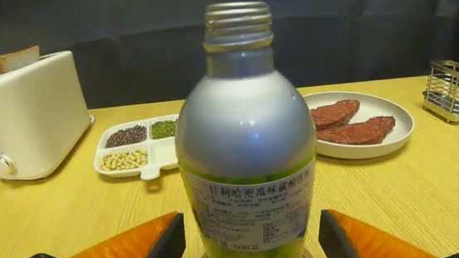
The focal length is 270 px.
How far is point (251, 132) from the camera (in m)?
0.089
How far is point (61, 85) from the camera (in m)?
0.313
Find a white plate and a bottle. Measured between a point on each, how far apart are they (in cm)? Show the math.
White plate: at (375, 107), depth ~ 41.4 cm
Bottle: at (243, 124), depth ~ 9.0 cm
Offset in the image plane ~ 20.3 cm
Depth offset = 41.4 - 9.0 = 32.4 cm
Total distance = sqrt(offset in the image plane**2 + depth offset**2) = sqrt(20.3**2 + 32.4**2) = 38.2 cm
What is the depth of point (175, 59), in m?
0.571
